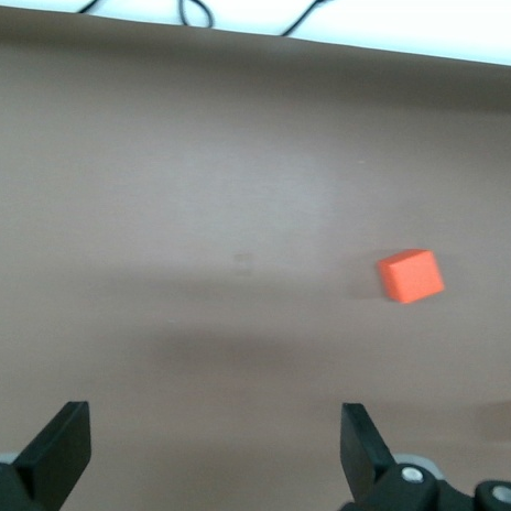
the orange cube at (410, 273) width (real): 6.6 cm
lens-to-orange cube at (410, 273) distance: 49.1 cm
